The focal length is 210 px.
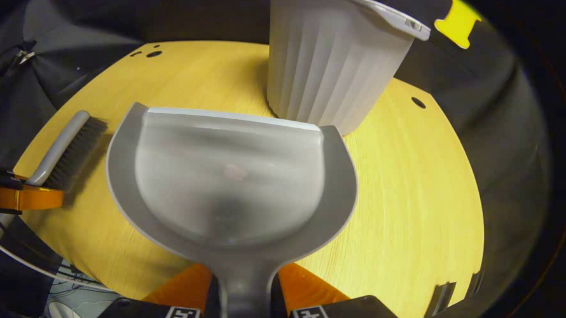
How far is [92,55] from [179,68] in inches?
16.90

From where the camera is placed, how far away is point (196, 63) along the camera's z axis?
0.42 metres

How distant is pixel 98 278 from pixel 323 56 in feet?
1.32

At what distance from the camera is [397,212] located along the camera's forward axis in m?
0.26

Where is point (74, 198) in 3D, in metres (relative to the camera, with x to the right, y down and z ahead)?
(-0.304, 0.065, 0.173)

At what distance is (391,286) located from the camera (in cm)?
19.2

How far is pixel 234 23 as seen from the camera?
0.44 meters

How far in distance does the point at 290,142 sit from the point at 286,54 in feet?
0.42

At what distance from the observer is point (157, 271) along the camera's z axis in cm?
15.8

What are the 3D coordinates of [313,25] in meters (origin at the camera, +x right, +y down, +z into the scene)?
(0.041, -0.155, 0.165)

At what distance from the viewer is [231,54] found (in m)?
0.46

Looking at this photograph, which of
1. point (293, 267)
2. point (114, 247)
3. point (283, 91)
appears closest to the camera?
point (293, 267)

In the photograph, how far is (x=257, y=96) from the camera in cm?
35.8

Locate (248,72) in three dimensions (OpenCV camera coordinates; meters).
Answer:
(-0.068, -0.221, 0.410)

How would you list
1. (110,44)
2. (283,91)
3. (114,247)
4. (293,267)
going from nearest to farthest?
1. (293,267)
2. (114,247)
3. (283,91)
4. (110,44)

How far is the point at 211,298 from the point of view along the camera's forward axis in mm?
76

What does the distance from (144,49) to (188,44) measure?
0.17m

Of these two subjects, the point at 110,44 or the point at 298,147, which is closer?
the point at 298,147

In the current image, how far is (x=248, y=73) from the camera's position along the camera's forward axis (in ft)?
1.33

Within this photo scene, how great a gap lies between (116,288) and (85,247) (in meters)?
0.08

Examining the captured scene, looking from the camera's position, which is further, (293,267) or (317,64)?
(317,64)

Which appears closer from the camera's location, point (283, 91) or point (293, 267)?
point (293, 267)

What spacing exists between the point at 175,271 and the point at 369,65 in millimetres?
332
